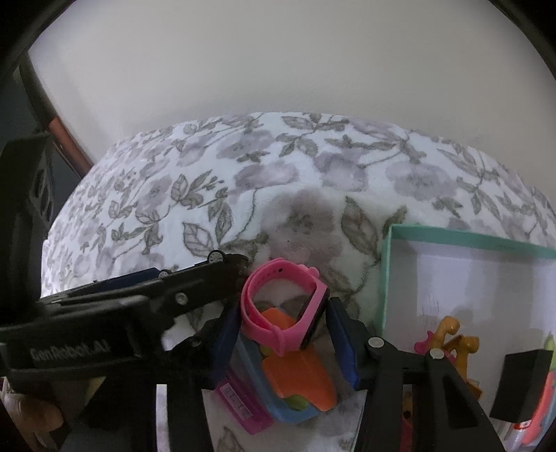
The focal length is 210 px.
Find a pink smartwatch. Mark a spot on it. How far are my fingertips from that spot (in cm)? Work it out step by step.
Where the fingertips would meet: pixel (283, 303), depth ~ 12.9 cm
Pink smartwatch: pixel (257, 328), depth ~ 9.8 cm
Ahead = object depth - fingertip depth = 9.8 - 12.9 = -3.1 cm
Right of the fingertips ~ -1.3 cm
Down from the fingertips ~ 0.4 cm
Total distance = sqrt(ahead**2 + right**2 + down**2) = sqrt((-3.1)**2 + (-1.3)**2 + 0.4**2) = 3.4 cm
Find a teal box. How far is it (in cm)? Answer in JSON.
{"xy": [417, 255], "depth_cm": 13.2}
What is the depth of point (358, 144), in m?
0.207
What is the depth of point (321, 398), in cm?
9.1
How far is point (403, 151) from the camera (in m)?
0.191
